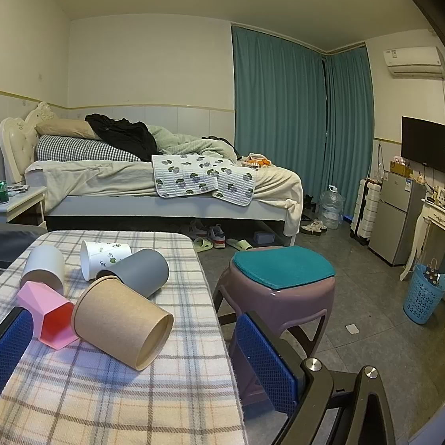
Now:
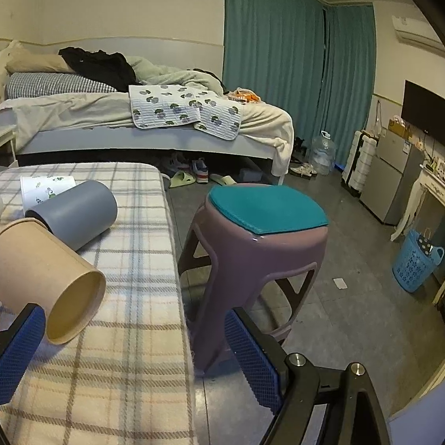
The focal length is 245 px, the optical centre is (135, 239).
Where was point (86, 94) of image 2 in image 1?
[112, 162]
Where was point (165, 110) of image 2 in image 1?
[185, 179]
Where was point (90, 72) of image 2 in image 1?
[115, 141]
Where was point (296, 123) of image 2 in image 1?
[304, 180]
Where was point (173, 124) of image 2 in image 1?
[193, 192]
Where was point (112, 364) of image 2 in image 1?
[179, 384]
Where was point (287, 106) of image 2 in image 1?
[295, 165]
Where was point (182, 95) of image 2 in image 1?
[200, 165]
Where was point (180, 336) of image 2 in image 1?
[226, 362]
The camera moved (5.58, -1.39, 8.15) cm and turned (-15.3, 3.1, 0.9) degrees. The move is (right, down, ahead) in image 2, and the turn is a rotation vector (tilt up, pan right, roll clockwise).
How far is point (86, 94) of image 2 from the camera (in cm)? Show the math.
In image 1: (112, 162)
Lens distortion: too large to triangulate
Depth by eye ≈ 127.7 cm
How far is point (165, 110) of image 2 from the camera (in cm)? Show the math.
In image 1: (185, 179)
Lens distortion: too large to triangulate
Depth by eye ≈ 126.1 cm
